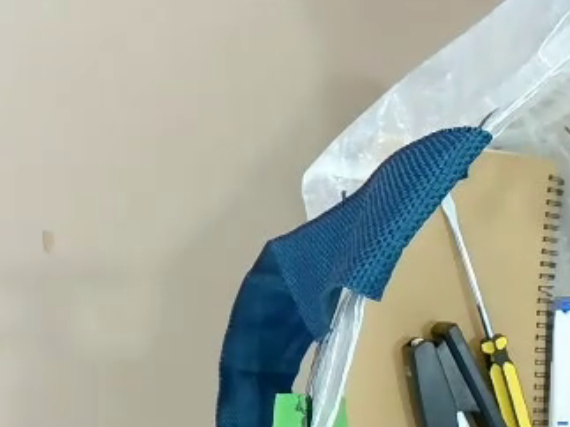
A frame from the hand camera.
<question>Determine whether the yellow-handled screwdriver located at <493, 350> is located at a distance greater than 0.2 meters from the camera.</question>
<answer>yes</answer>
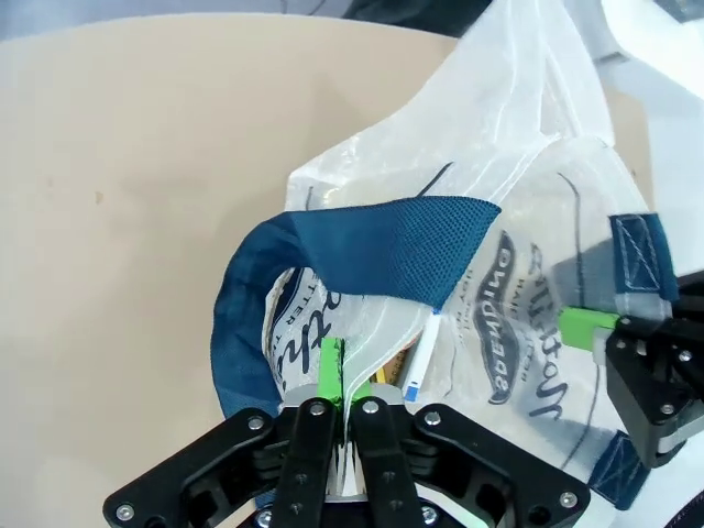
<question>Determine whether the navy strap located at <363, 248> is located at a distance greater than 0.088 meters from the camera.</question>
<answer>yes</answer>
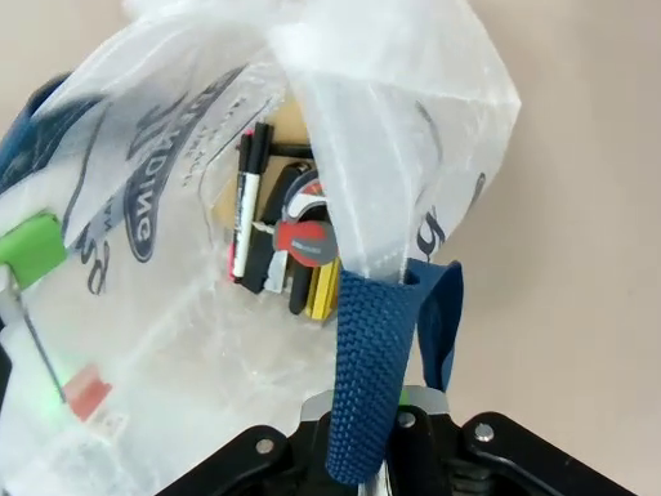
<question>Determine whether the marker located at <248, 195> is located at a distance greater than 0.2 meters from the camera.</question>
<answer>yes</answer>
